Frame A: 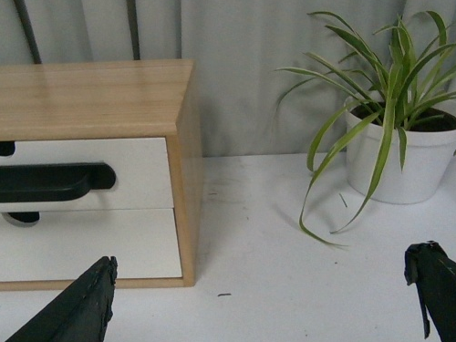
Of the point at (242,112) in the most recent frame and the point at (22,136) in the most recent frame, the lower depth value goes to the point at (22,136) in the most recent frame.
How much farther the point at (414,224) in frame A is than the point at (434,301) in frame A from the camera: 442 mm.
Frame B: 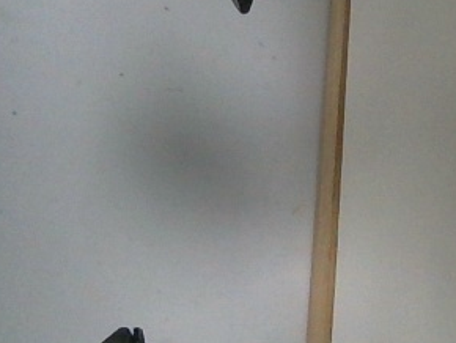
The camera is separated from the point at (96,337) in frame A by 86 mm.
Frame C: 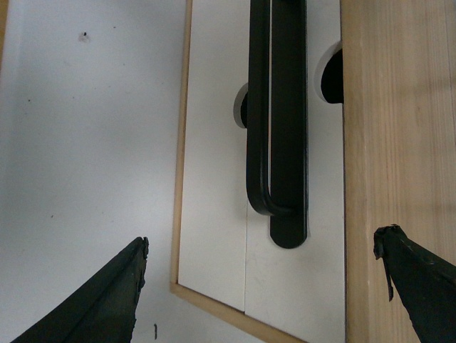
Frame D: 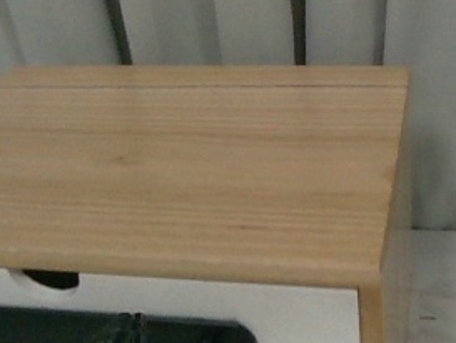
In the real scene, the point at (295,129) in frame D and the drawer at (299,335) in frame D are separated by 158 mm, point to point.
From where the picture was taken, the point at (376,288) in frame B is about 198 mm away.
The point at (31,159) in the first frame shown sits 342 mm from the camera.
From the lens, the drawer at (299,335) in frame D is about 330 mm away.
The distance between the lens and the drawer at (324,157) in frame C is 173 mm.
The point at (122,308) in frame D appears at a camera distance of 356 mm.
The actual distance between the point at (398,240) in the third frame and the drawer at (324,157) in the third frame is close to 88 mm.
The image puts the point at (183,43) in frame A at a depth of 587 mm.
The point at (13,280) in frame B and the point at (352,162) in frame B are 118 mm apart.
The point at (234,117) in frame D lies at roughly 473 mm from the camera.
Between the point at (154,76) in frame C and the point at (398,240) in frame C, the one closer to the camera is the point at (398,240) in frame C.
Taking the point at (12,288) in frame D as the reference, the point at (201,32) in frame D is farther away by 240 mm.
